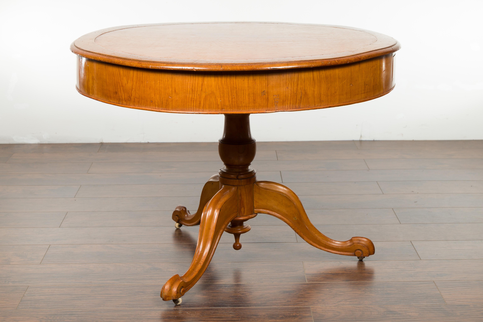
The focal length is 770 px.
### how wide is the scrolled cabriole leg seen at (301, 221), more than 0.029 m? Answer yes or no.
Yes.

### I'd like to know the width of the round table. Round it.
0.9 m.

### How far is the tripod base seen at (245, 205) to the scrolled cabriole leg seen at (301, 221)? Round it.
0.2 m.

